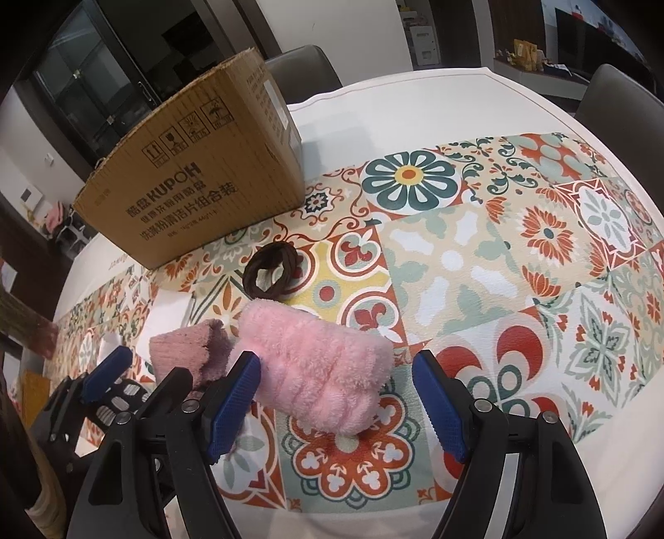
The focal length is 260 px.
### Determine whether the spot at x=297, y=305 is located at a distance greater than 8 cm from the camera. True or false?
true

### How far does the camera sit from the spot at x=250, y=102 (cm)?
approximately 14.0 cm

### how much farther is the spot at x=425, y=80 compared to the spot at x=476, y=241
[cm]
approximately 16.9 cm

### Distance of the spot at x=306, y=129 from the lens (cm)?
approximately 32.4 cm

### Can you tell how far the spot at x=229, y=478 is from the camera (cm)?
approximately 13.2 cm

